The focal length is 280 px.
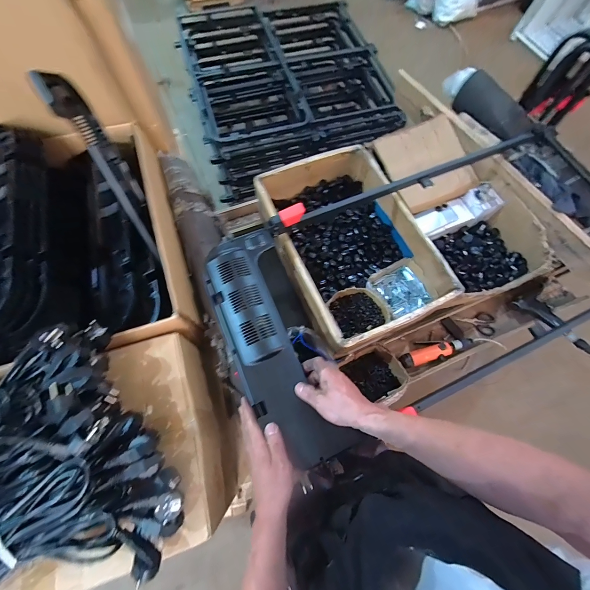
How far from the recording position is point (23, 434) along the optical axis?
0.40m

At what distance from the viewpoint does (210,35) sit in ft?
5.67

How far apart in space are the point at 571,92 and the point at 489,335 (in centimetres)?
94.0

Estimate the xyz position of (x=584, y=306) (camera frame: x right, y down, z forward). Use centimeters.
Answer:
(92.3, 3.7, 90.6)

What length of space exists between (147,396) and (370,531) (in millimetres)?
409

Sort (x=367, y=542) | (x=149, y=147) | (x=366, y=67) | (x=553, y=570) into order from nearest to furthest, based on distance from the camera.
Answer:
(x=553, y=570), (x=367, y=542), (x=149, y=147), (x=366, y=67)

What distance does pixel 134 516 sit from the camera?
40.3cm

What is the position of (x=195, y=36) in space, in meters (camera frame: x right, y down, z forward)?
(-0.593, -1.538, 1.691)

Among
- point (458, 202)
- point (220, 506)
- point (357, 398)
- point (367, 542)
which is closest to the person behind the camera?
point (367, 542)

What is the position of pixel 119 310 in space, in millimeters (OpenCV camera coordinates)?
(-357, 31, 577)

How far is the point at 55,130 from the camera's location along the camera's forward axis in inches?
26.44

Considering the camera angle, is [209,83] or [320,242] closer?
[320,242]

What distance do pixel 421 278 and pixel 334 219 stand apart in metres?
0.31

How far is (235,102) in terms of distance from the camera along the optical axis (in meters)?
1.65

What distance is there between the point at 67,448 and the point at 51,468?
0.04 m

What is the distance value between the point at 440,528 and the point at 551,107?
4.628ft

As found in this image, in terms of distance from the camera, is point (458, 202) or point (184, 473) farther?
point (458, 202)

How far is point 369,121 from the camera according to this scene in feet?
5.70

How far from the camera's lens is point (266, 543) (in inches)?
15.65

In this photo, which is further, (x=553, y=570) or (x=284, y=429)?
(x=284, y=429)

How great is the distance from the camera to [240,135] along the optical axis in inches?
52.16

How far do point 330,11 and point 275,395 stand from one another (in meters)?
2.63

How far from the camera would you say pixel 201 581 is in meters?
1.11
